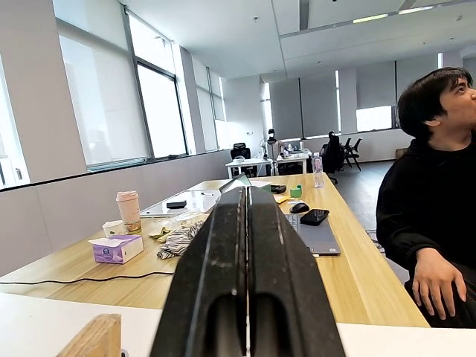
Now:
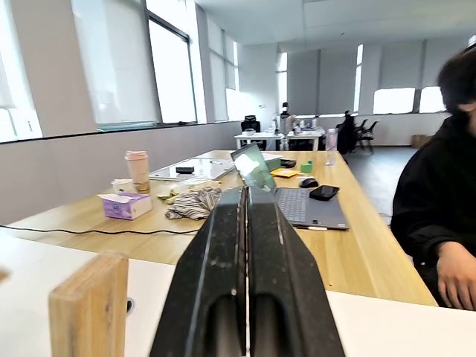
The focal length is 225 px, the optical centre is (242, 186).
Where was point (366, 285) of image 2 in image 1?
[360, 312]
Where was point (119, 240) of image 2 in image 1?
[110, 287]
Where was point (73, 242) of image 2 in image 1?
[63, 293]
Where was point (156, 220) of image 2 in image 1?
[148, 261]
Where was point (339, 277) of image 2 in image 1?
[333, 306]
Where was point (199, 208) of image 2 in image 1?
hidden
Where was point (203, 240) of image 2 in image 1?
on the gripper
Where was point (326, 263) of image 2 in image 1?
hidden
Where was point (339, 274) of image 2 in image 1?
[333, 304]
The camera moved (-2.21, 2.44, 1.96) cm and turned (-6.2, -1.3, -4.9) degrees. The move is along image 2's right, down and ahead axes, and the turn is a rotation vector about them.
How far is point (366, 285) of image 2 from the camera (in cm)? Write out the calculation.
Match in image 1: (360, 312)
Lens distortion: small
With the camera's turn undone = (360, 312) rotated by (6.2, 1.3, 4.9) degrees = (350, 292)
Parallax in x = 350 - 366 = -16 px
Pixels from centre = 350 - 242 = 108 px
Depth = (focal length · move right - pixels from centre · move ahead) / parallax = (225 · (-2.21) - 108 · 1.96) / (-16) = (-497.25 - 211.68) / (-16) = -708.93 / (-16) = 44.3 cm
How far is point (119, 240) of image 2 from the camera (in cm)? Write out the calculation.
Match in image 1: (110, 287)
Lens distortion: small
With the camera's turn undone = (110, 287) rotated by (6.2, 1.3, 4.9) degrees = (115, 247)
Parallax in y = 247 - 240 = 7 px, too small to triangulate
Depth by eye ≈ 63.5 cm
